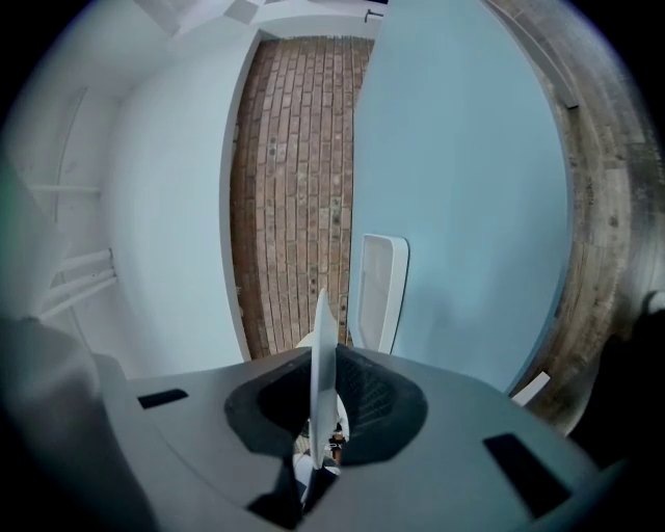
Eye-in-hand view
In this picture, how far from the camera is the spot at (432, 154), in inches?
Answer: 6.6
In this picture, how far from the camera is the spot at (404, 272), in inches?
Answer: 10.2
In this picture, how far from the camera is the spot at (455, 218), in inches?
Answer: 5.8
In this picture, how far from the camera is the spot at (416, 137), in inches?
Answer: 7.7
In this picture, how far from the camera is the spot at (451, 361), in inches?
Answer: 5.6
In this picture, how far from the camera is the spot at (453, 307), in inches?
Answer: 6.0
